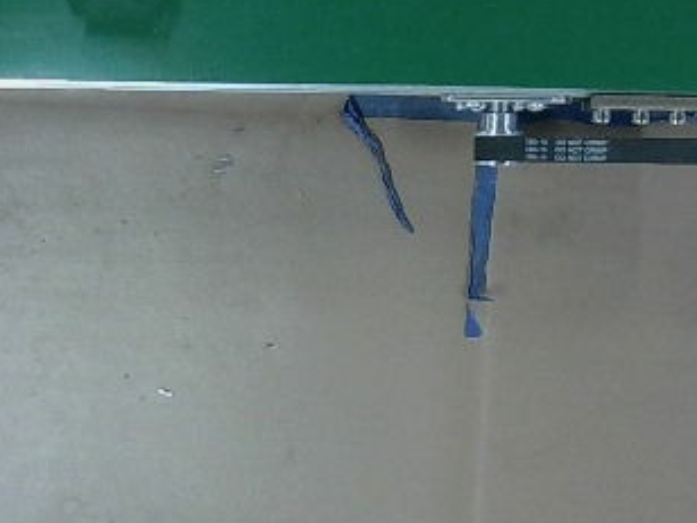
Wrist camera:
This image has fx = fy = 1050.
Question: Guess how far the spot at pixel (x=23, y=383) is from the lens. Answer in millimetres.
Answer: 492

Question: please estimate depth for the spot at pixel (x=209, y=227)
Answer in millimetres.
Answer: 478

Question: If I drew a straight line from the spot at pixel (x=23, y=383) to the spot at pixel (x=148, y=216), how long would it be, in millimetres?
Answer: 98

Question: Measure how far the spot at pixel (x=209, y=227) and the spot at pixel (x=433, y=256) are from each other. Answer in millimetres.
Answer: 102

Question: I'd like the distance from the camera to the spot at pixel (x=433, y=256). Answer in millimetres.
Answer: 471

